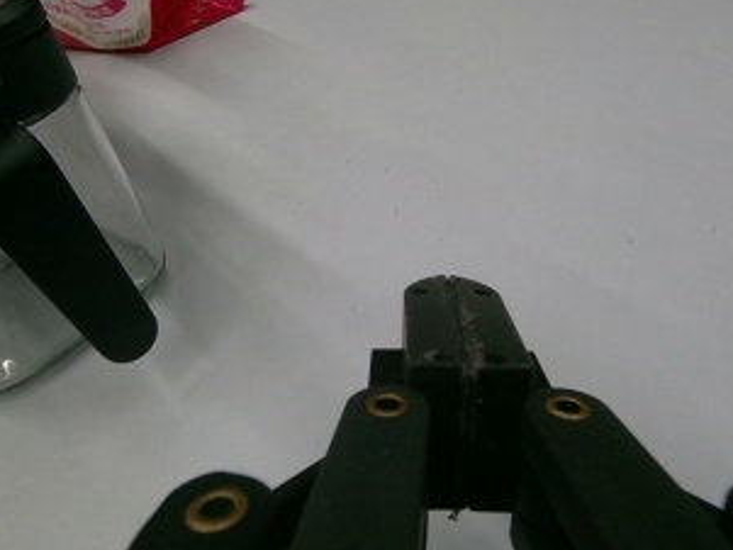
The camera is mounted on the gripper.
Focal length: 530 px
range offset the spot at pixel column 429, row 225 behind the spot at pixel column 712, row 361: 5.3cm
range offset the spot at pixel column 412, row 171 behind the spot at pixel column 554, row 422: 14.8cm
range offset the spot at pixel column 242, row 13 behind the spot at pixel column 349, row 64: 7.7cm
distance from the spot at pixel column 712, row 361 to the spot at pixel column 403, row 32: 25.2cm
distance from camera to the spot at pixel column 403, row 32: 31.1cm
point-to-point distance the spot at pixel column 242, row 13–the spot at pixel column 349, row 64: 12.6cm
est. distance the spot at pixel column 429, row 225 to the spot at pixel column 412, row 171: 3.4cm
